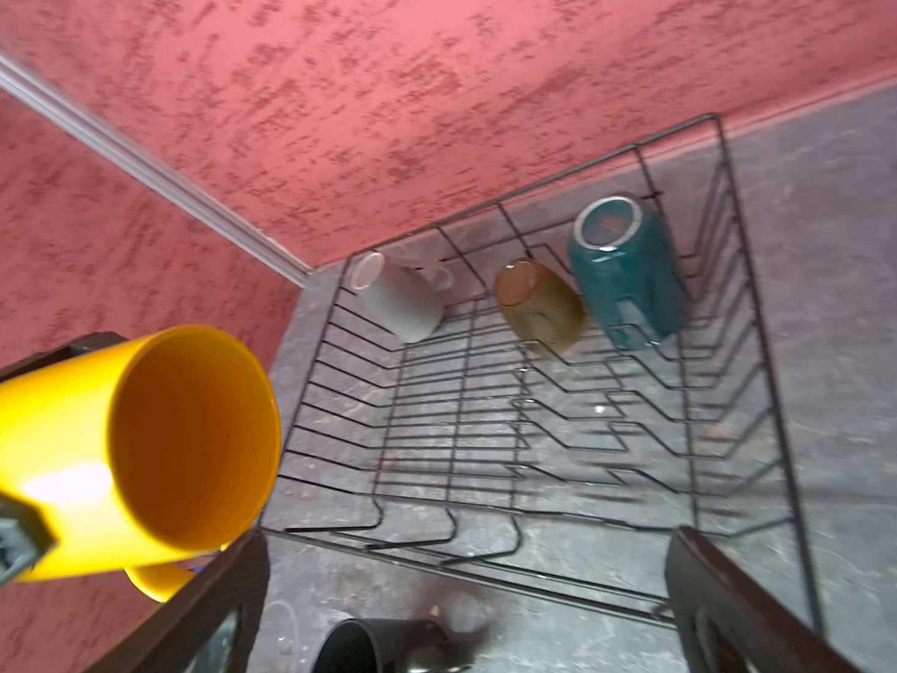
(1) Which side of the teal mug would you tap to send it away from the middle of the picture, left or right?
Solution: left
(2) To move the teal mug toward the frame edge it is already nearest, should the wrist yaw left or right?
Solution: left
